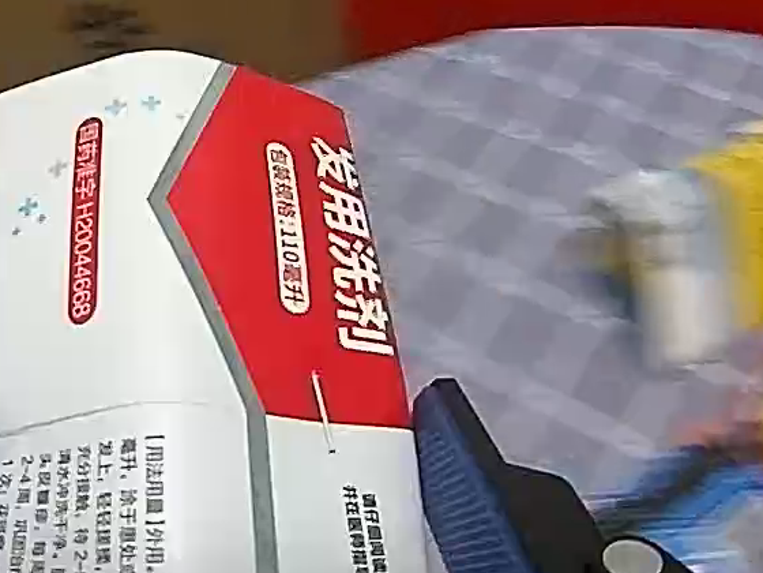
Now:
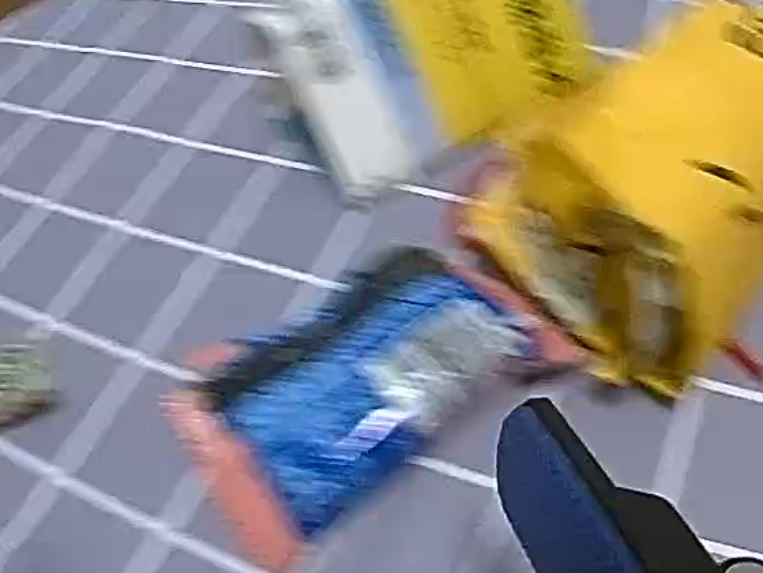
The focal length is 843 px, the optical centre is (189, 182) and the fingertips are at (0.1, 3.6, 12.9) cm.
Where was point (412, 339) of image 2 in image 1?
[722, 521]
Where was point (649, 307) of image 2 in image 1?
out of view
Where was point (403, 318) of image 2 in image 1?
[716, 500]
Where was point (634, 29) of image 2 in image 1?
out of view
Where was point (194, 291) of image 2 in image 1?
[524, 434]
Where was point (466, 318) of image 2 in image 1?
[757, 508]
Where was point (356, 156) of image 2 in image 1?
[668, 337]
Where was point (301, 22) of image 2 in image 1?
[651, 215]
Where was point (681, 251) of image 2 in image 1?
out of view
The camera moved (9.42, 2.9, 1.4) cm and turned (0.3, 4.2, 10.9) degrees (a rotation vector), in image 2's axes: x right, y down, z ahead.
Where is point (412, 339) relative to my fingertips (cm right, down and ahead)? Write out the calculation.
Match in image 1: (722, 521)
Lens distortion: too large to triangulate
Depth by eye ~ 17.3 cm
Right of the camera ~ 4.8 cm
Down from the camera ~ 3.3 cm
From the fingertips = (right, down, depth) - fingertips = (4.8, 3.3, 17.3) - (0.1, 3.6, 12.9) = (4.7, -0.3, 4.4) cm
Between the fingers? no
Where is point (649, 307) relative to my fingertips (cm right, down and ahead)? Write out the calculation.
Match in image 1: out of view, so can't triangulate
Depth by eye ~ 14.9 cm
Right of the camera ~ 9.2 cm
Down from the camera ~ 2.5 cm
From the fingertips = (right, down, depth) - fingertips = (9.2, 2.5, 14.9) - (0.1, 3.6, 12.9) = (9.1, -1.1, 2.0) cm
Between the fingers? no
